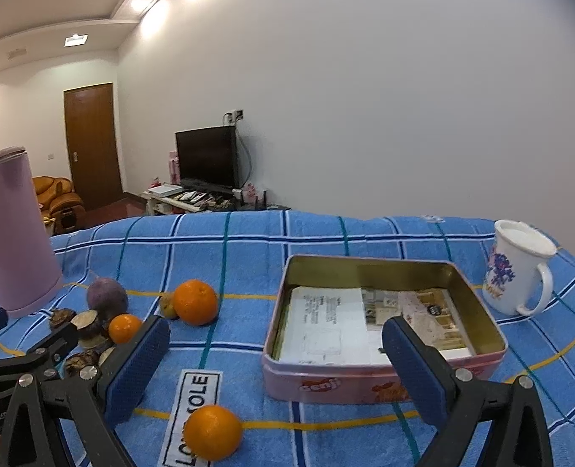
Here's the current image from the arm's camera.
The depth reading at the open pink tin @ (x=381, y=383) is fifteen centimetres.
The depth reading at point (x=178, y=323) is twenty-five centimetres.
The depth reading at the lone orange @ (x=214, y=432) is twelve centimetres.
